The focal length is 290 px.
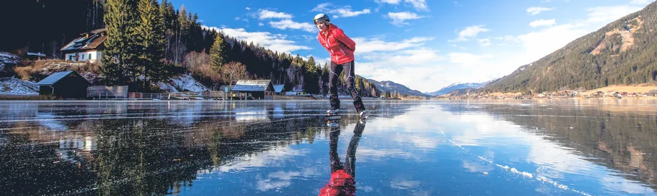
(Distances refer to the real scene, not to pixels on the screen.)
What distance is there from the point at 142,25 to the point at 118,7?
3.51 metres

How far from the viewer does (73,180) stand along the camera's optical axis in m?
1.94

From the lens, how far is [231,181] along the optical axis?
1994 millimetres

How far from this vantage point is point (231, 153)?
292 centimetres

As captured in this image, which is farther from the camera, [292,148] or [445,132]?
[445,132]

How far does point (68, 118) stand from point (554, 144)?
31.5ft

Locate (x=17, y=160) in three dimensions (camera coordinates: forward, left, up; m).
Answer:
(2.54, 2.71, -0.54)

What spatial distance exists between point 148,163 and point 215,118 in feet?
17.7

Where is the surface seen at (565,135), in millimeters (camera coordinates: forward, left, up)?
(4487, -3608, -573)

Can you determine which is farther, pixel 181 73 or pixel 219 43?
pixel 219 43

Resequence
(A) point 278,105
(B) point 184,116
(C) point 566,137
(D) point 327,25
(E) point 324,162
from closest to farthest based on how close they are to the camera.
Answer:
(E) point 324,162 → (C) point 566,137 → (D) point 327,25 → (B) point 184,116 → (A) point 278,105

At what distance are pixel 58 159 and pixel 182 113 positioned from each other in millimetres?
7261

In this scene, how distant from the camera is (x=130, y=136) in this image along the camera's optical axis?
13.4 feet

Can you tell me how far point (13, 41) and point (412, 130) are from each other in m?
81.9

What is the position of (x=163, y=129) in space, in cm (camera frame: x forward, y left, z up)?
(507, 286, -54)

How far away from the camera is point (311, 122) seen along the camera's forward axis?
21.5ft

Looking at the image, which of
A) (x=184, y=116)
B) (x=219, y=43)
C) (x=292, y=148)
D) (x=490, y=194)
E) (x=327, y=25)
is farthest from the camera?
(x=219, y=43)

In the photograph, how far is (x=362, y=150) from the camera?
3.21 metres

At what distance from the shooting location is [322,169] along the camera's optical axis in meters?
2.34

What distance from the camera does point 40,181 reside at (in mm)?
1902

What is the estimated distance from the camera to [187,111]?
36.1ft

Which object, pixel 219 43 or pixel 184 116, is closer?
pixel 184 116

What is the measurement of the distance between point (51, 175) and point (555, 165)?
13.0 feet
